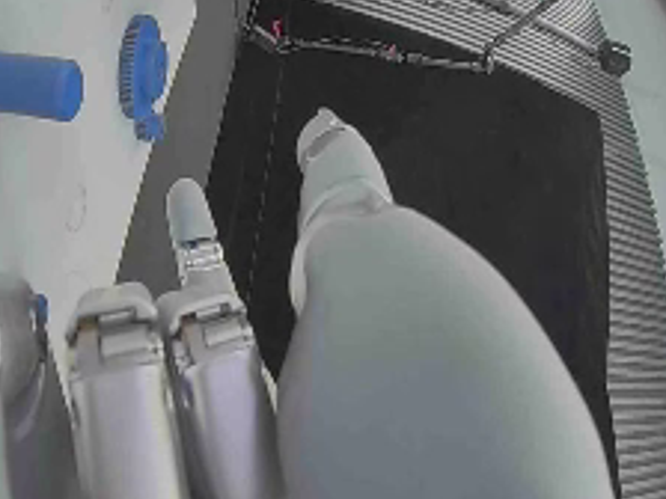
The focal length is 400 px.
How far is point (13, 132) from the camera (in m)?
0.14
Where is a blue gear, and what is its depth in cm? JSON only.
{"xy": [144, 54], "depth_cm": 24.7}
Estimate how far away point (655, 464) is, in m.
1.13
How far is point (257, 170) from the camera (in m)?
1.02
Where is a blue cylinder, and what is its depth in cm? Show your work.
Location: (22, 84)
Endpoints: (22, 113), (29, 54)
Apparent size = sqrt((29 - 22)^2 + (113 - 54)^2) = 59 px
Physical size ≈ 1.5 cm
Depth = focal length * physical size / apparent size = 400 * 1.5 / 59 = 10.2 cm
